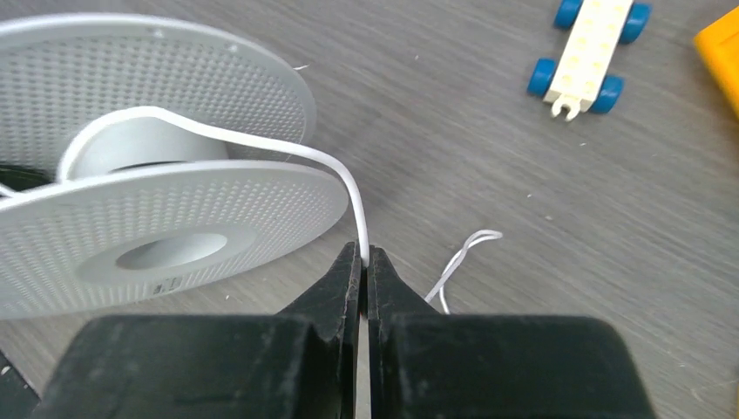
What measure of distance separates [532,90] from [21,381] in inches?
20.04

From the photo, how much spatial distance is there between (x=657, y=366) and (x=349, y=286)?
26.3cm

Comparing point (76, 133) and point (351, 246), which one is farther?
point (76, 133)

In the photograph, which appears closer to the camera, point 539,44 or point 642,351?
point 642,351

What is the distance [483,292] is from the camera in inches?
11.04

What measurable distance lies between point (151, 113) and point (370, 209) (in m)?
0.174

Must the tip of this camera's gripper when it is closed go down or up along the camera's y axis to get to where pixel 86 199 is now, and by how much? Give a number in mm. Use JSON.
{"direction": "up", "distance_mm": 21}

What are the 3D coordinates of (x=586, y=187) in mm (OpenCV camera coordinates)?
(162, -18, 282)

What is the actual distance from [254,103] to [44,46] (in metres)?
0.087

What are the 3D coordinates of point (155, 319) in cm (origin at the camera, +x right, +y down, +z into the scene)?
(-2.0, 1.0, 3.4)

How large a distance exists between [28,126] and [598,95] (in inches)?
13.29

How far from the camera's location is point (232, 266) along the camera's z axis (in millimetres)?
270

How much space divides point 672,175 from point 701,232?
0.143ft

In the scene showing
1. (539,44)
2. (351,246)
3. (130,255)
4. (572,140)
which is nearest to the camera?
(351,246)

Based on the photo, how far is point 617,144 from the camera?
284 mm

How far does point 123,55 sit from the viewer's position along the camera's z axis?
151 millimetres

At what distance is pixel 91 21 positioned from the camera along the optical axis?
0.136 meters

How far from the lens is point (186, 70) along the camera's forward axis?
0.553 feet

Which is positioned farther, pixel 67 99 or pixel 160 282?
pixel 160 282

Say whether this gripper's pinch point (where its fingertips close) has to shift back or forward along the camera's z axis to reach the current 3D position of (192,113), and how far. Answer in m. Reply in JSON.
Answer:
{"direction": "forward", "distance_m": 0.042}

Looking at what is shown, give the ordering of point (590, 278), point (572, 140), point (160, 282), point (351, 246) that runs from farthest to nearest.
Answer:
point (572, 140) > point (590, 278) > point (160, 282) > point (351, 246)

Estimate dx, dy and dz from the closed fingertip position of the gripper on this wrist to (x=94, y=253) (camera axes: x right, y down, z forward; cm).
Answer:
(-11.7, 0.2, 1.2)

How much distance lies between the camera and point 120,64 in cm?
15.4

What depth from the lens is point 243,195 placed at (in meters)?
0.171

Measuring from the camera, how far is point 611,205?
27.6 centimetres

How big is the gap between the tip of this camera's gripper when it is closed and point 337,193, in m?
0.078

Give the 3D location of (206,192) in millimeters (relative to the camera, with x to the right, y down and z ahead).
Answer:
(-67, -7, 153)
